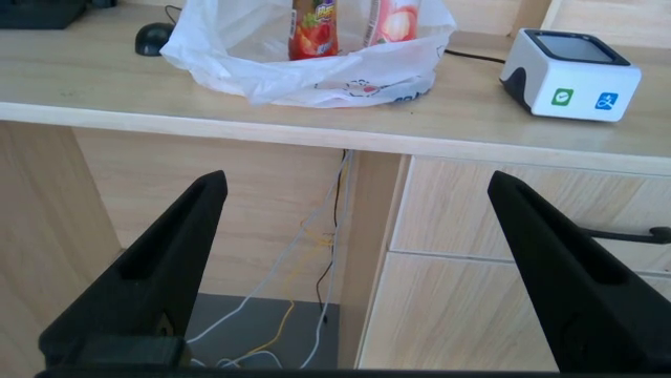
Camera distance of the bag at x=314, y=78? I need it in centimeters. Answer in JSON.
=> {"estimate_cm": 28.7}
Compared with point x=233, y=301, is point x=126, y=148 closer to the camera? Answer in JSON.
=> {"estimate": true}
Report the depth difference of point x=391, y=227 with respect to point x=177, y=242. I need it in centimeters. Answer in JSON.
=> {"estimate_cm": 30.6}
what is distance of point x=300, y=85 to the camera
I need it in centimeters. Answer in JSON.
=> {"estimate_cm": 28.6}
